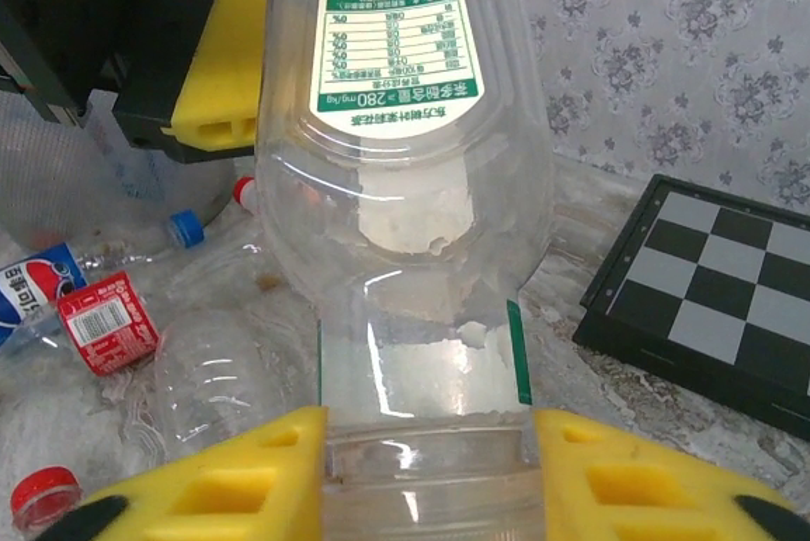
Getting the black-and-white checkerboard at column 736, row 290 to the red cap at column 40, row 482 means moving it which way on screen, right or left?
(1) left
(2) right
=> (1)
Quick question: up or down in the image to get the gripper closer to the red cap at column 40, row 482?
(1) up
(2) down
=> (2)
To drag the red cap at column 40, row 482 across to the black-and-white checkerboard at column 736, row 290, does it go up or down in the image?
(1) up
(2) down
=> (1)
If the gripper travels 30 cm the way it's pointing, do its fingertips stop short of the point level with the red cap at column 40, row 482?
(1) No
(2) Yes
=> (1)
